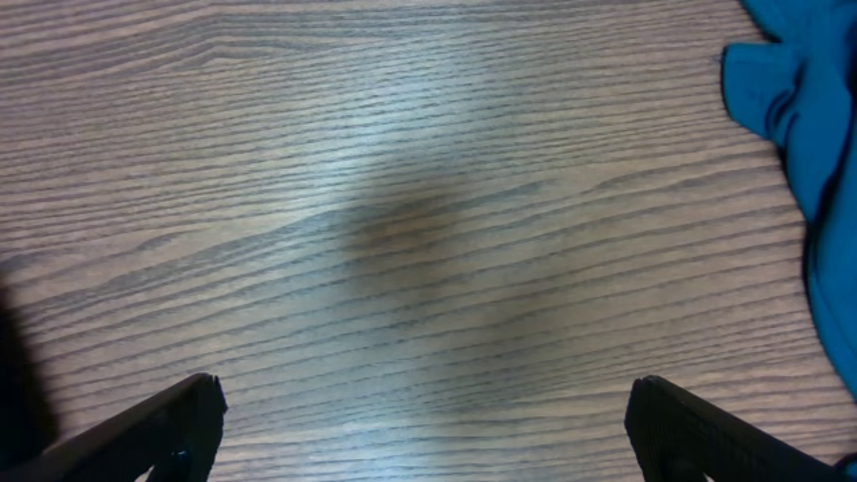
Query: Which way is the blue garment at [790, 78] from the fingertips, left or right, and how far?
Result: Maybe 17.5 centimetres right.
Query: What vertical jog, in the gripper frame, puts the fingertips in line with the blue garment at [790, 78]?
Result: Go 5.6 centimetres up.
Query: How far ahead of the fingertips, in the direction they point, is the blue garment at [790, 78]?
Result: 14.9 centimetres or so.
